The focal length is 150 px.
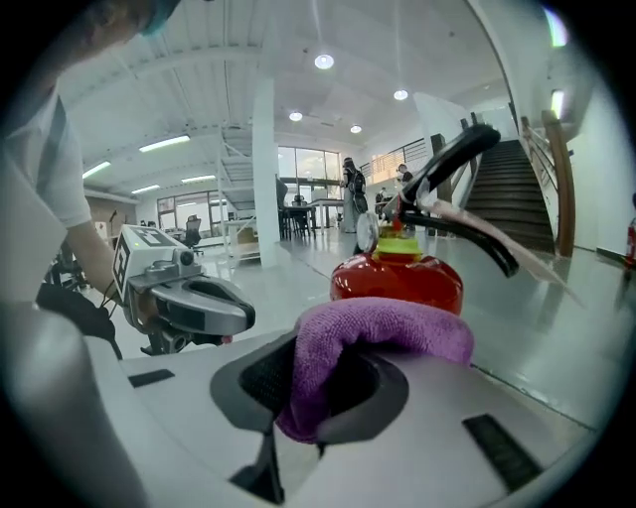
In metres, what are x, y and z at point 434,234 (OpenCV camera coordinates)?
(1.466, -0.276, 1.541)

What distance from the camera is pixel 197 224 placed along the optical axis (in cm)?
324.8

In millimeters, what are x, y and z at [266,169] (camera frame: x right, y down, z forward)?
(-549, -1014, 1541)

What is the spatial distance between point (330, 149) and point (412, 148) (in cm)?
403.2

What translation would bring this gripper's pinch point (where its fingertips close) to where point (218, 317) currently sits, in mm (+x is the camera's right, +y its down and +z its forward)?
(-74, -2, 2)

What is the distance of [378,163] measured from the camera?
614.1cm

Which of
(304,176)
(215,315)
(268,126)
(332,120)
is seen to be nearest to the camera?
(215,315)

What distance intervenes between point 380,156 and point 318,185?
10.841ft

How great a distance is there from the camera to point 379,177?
6.30 metres

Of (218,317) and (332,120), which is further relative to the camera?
(332,120)

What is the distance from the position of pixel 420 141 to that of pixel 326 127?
393.7 centimetres

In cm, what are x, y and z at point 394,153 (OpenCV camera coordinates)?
(343.1, -450.6, 529.6)

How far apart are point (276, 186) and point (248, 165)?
705 mm

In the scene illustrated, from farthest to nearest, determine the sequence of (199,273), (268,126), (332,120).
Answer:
1. (332,120)
2. (268,126)
3. (199,273)

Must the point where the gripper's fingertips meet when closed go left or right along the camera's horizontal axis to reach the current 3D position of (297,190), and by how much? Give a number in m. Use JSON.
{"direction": "left", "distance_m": 0.807}

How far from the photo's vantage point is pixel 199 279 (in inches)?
6.49

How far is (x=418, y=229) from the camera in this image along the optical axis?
2.61 m

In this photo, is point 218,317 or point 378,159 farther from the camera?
point 378,159

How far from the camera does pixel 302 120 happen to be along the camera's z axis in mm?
4855

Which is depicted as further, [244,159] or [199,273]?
[244,159]

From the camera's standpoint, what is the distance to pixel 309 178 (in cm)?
694.1

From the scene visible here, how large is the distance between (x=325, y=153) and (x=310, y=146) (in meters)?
0.88

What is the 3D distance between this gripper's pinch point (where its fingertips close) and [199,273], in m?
0.18

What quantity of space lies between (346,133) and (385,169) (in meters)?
2.50

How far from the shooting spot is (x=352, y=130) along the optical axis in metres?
5.53

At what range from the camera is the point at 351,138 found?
6.18 metres
